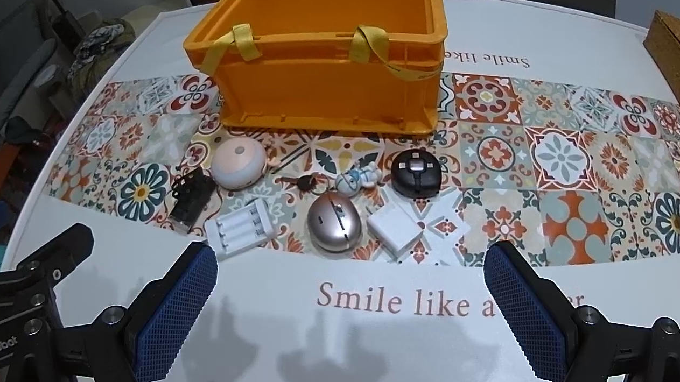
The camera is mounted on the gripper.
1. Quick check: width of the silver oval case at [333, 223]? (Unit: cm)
roughly 5.3 cm
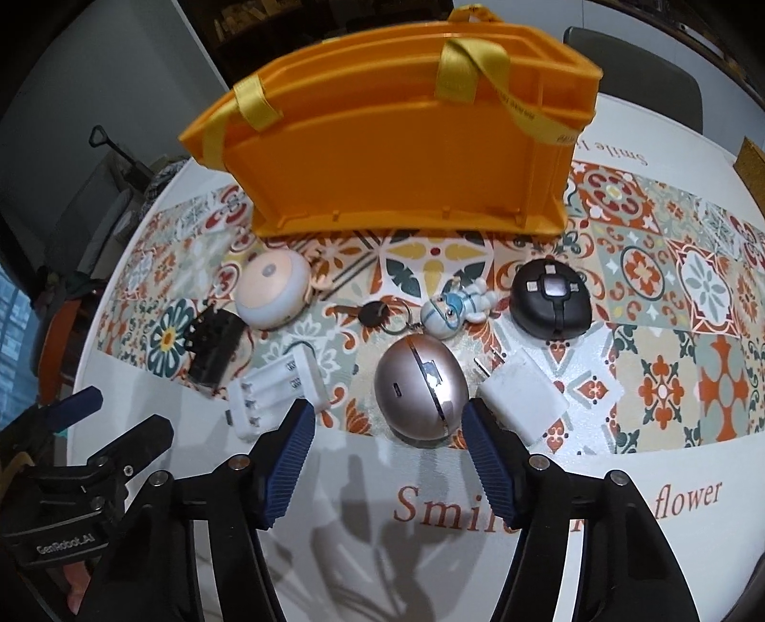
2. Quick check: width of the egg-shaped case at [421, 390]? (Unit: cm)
roughly 5.1 cm
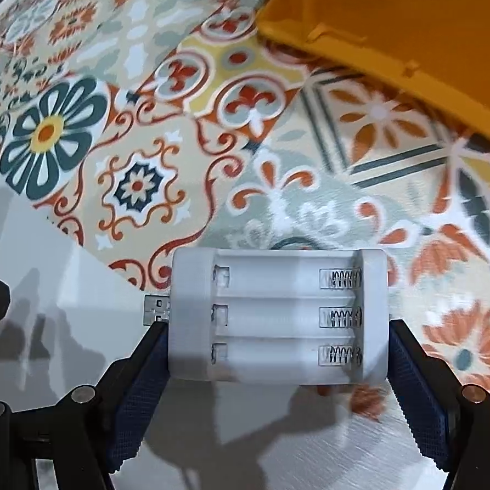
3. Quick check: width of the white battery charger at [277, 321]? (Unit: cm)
roughly 4.5 cm
